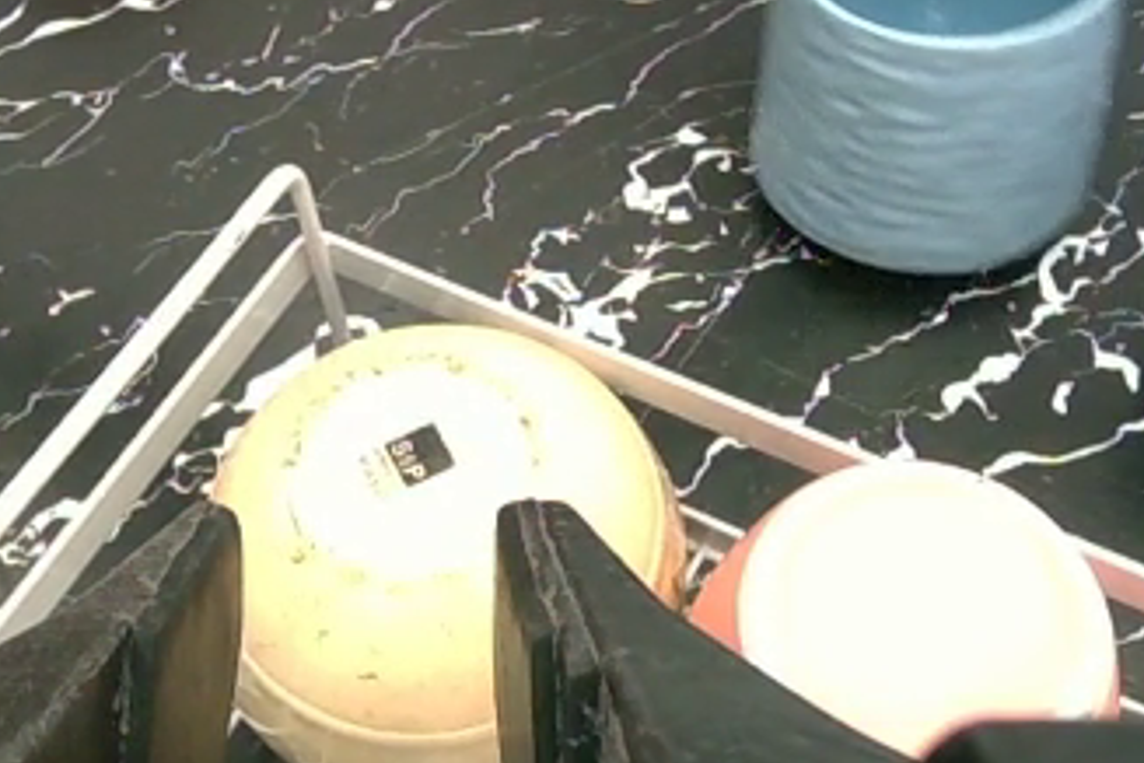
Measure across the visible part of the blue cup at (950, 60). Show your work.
Physical size ~ 9.5 cm
Endpoints: (765, 42), (1113, 77)
Size in the image = sqrt((1113 - 765)**2 + (77 - 42)**2) = 350 px
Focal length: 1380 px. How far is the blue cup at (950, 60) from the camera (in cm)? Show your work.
Depth = focal length * physical size / size in the image = 1380 * 9.5 / 350 = 37.5 cm
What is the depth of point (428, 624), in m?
0.245
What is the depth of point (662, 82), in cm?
48.1
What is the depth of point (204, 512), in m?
0.138
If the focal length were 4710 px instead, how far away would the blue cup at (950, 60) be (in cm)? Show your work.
Depth = focal length * physical size / size in the image = 4710 * 9.5 / 350 = 127.8 cm
